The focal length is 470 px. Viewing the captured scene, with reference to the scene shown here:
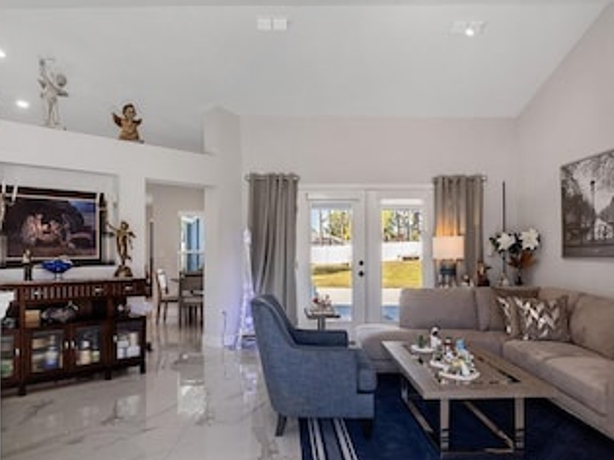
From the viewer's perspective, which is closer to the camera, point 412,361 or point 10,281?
point 412,361

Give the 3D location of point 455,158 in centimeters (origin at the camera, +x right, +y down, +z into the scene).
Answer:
(197, -92, 619)

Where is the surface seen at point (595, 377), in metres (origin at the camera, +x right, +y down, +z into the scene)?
(2.03, 1.04, 3.18)

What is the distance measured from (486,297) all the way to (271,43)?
11.7 feet

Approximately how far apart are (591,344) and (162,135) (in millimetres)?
5827

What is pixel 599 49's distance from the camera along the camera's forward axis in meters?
4.44

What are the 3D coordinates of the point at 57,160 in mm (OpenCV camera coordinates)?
(-2435, -659, 4657)

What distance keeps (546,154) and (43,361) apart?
574 cm

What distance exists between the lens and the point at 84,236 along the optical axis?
4961 mm

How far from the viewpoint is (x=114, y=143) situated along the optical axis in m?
5.05

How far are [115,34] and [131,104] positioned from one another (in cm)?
104

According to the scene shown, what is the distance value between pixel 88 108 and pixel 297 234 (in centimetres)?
308

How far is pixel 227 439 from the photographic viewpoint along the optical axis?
3122 millimetres

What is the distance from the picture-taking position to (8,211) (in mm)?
4499

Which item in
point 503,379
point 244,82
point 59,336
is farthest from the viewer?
point 244,82

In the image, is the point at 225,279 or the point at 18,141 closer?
the point at 18,141

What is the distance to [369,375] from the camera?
3099 millimetres

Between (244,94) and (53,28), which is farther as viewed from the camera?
(244,94)

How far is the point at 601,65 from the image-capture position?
174 inches

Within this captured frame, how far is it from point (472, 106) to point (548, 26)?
1.45 meters

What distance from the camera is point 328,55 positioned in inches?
196

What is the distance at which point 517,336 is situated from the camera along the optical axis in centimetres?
459

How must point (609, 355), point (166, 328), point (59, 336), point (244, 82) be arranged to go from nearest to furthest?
1. point (609, 355)
2. point (59, 336)
3. point (244, 82)
4. point (166, 328)
